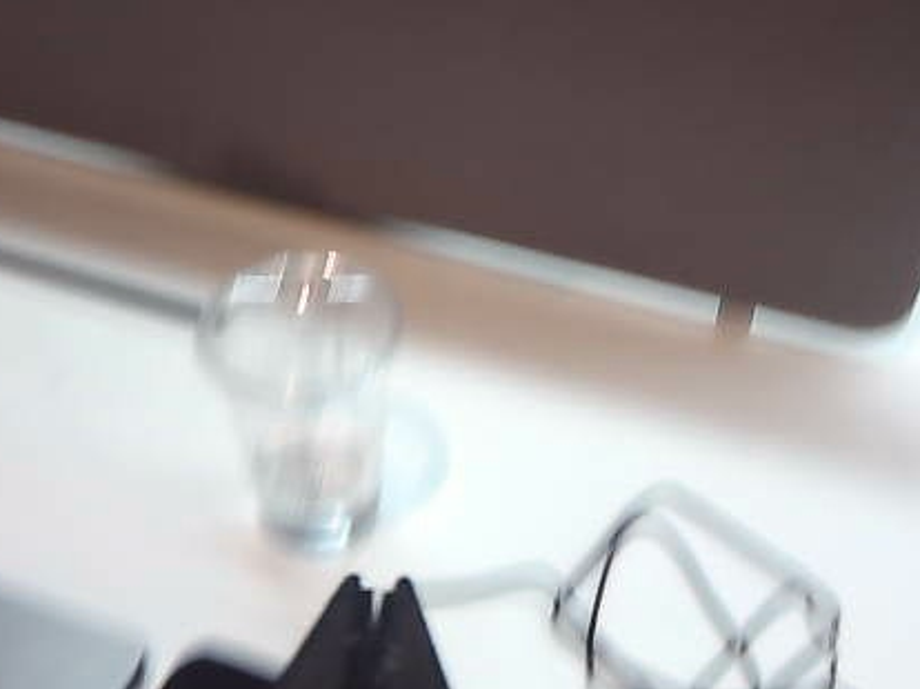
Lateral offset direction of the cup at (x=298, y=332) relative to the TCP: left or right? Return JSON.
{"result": "left"}
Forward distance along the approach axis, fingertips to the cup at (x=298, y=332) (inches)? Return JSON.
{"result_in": 12.1}
